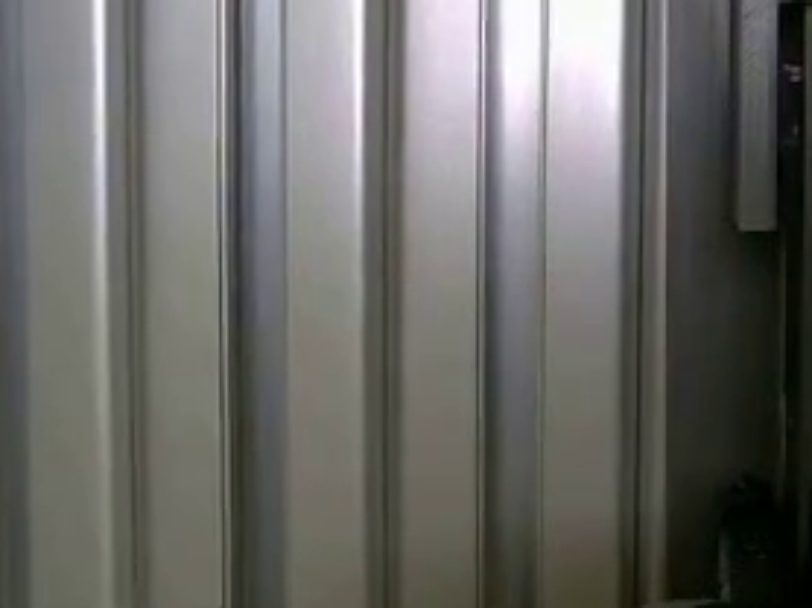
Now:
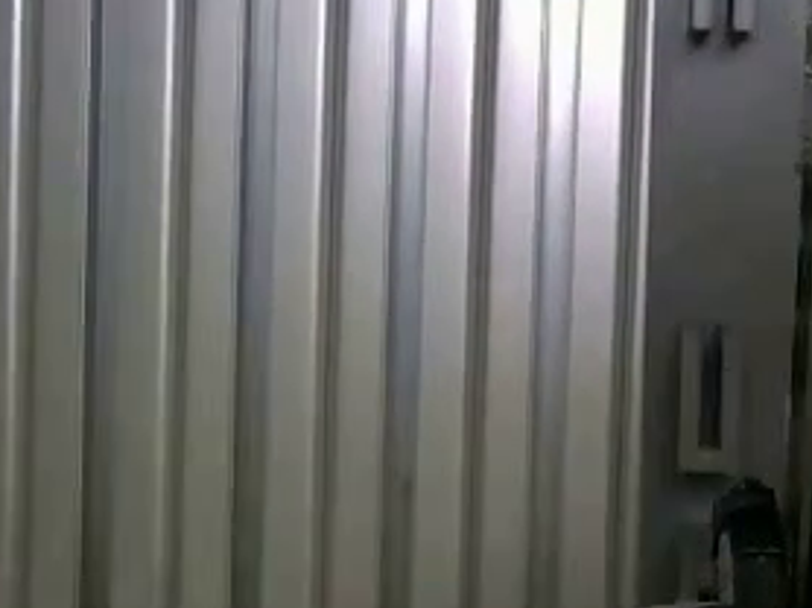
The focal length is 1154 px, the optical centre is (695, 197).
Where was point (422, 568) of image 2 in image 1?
out of view
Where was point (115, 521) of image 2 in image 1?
out of view
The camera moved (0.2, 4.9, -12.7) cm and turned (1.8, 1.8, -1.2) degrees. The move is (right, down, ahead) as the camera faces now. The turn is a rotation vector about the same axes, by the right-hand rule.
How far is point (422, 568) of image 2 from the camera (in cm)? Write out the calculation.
Match in image 1: out of view, so can't triangulate
Estimated depth: about 31.1 cm
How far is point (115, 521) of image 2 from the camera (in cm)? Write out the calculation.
Match in image 1: out of view, so can't triangulate
Estimated depth: about 30.5 cm
